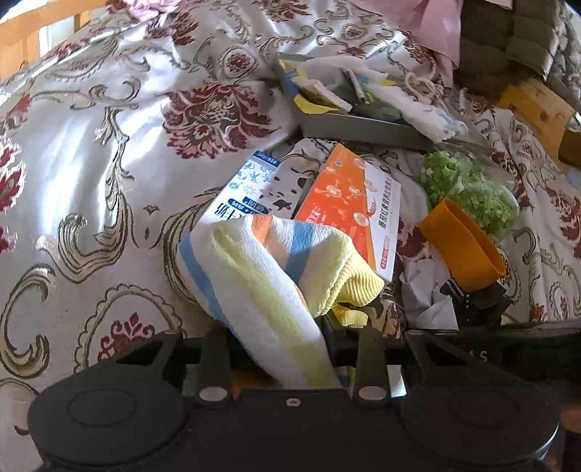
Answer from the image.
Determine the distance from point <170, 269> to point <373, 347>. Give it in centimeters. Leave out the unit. 14.3
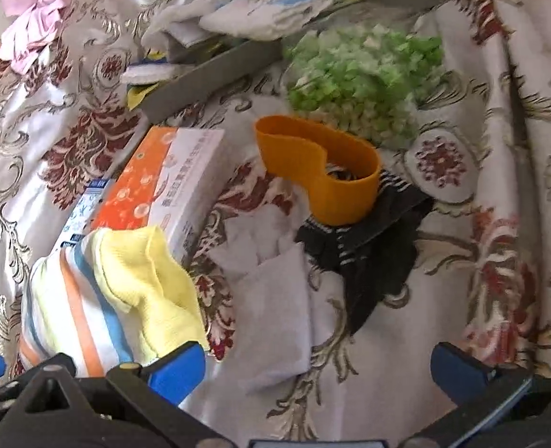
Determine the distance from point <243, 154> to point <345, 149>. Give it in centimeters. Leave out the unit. 10.6
